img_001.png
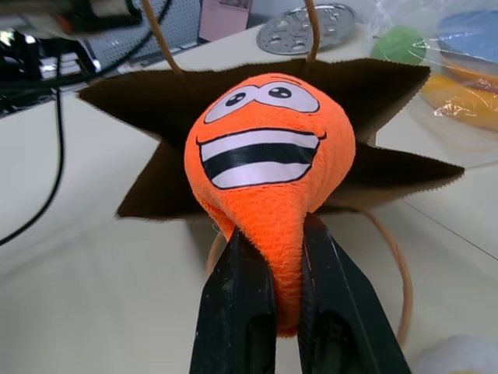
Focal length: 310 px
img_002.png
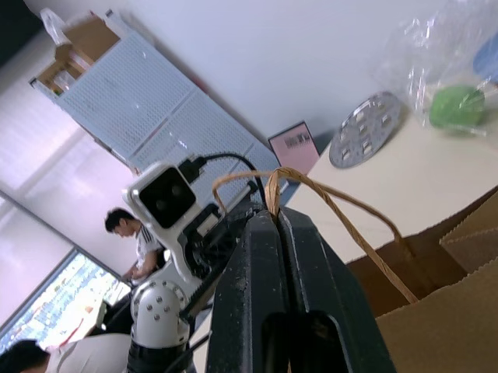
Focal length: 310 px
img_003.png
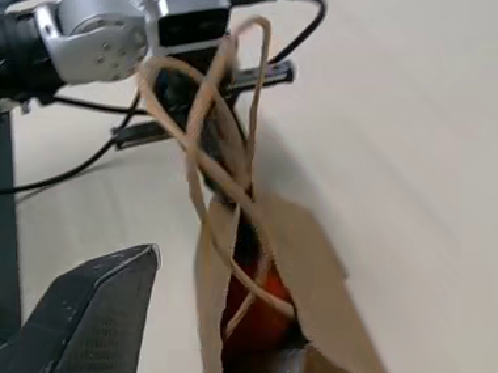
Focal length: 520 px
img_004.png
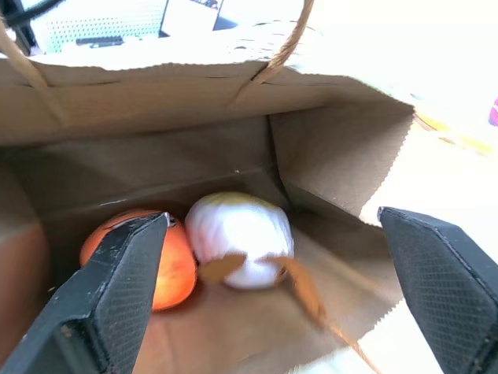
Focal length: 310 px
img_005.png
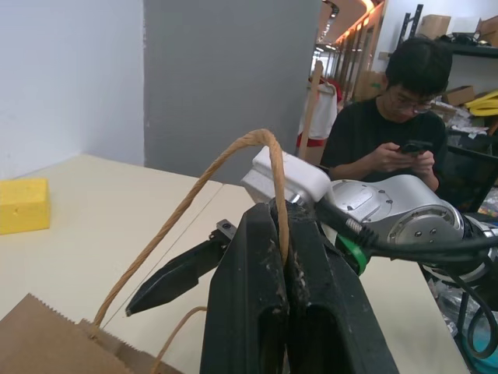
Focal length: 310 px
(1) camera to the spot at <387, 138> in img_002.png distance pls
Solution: Approximately 61.7 cm.
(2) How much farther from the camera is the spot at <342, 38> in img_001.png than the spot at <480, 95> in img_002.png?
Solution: 18.6 cm.
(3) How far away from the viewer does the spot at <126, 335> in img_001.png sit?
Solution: Approximately 23.8 cm.
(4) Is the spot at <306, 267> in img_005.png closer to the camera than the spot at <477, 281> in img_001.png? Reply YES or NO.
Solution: YES.
